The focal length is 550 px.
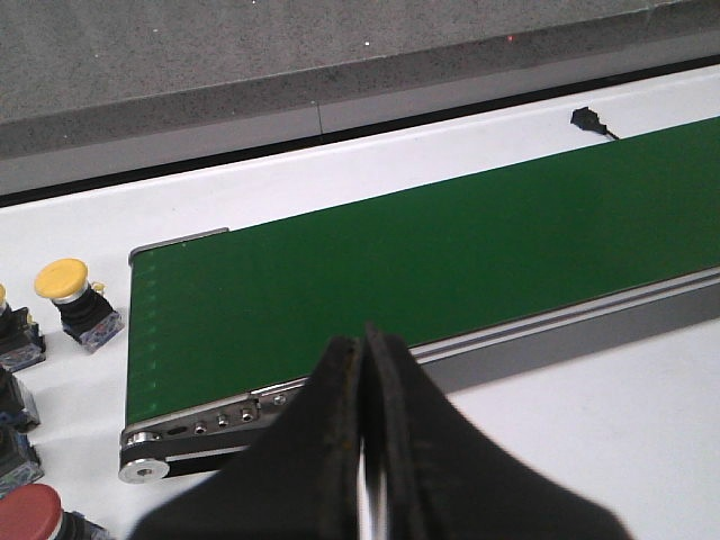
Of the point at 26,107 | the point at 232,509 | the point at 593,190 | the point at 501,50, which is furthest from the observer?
the point at 501,50

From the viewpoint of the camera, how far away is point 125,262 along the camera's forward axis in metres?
0.522

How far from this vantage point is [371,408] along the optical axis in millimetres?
106

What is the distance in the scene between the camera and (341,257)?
41.5 cm

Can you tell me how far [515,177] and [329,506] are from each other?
1.420ft

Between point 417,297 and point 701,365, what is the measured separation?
21.8cm

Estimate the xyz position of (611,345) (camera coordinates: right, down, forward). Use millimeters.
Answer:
(190, 77, 422)

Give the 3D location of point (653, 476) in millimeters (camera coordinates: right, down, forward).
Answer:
(187, 148, 357)

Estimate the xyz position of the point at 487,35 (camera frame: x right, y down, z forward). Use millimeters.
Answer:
(134, -222, 587)

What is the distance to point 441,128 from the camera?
63.8 cm

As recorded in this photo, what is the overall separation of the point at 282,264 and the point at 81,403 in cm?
18.7

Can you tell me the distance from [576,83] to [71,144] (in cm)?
57.3

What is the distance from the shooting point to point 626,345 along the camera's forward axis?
42.6 cm

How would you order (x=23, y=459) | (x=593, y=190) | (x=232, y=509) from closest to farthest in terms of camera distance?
(x=232, y=509) → (x=23, y=459) → (x=593, y=190)

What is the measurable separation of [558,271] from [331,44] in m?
0.355

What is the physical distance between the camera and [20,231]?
0.562 metres

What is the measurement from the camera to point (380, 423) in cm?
9.3

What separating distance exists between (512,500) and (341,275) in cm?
34.3

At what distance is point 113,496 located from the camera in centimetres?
37.2

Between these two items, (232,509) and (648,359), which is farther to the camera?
(648,359)

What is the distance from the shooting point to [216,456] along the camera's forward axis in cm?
33.7

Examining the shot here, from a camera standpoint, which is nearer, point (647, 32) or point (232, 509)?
point (232, 509)

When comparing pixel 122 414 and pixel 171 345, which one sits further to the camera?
pixel 122 414
